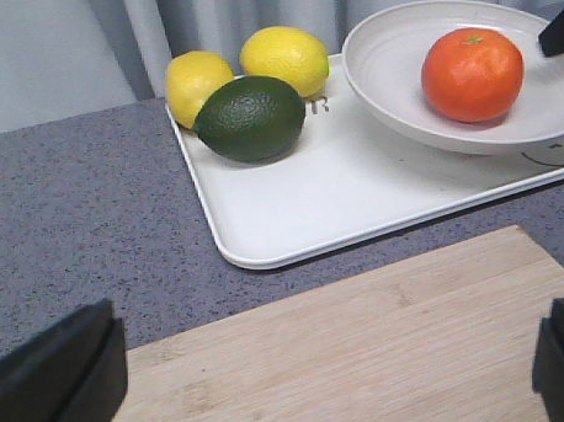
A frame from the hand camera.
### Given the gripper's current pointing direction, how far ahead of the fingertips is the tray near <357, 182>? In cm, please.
~33.3 centimeters

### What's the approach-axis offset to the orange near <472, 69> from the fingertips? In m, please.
~0.339 meters

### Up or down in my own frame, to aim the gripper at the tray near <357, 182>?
Down

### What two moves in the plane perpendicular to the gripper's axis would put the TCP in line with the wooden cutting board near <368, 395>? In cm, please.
Right 2.2 centimeters / down 12.1 centimeters

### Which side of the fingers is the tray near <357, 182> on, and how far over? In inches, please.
Right 1.0 inches

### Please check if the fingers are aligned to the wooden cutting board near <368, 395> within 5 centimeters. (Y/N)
N

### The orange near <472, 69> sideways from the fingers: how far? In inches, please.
Right 4.2 inches

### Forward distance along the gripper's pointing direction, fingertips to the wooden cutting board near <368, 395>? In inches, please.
~5.8 inches

